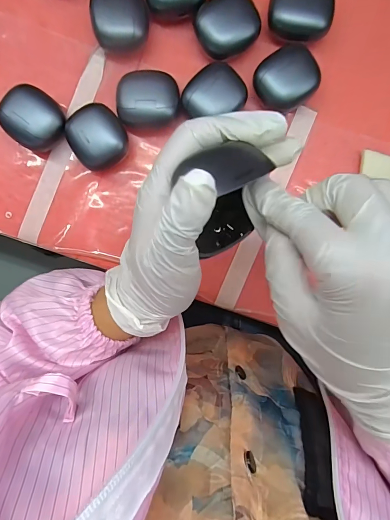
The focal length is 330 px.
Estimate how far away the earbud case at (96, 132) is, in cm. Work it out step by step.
Edge pixels: (78, 109), (115, 164)
Real span ≈ 6.1 cm
Span in pixels = √((115 - 78)² + (164 - 109)²) = 66 px
Depth = focal length · real span / span in pixels = 330 · 6.1 / 66 = 30.5 cm
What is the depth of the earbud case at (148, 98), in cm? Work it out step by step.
Edge pixels: (116, 98), (179, 98)
Real span ≈ 5.9 cm
Span in pixels = 179 - 116 = 63 px
Depth = focal length · real span / span in pixels = 330 · 5.9 / 63 = 30.9 cm
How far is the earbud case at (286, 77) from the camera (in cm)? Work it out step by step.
Edge pixels: (259, 98), (314, 58)
Real span ≈ 6.2 cm
Span in pixels = √((314 - 259)² + (98 - 58)²) = 68 px
Depth = focal length · real span / span in pixels = 330 · 6.2 / 68 = 30.1 cm
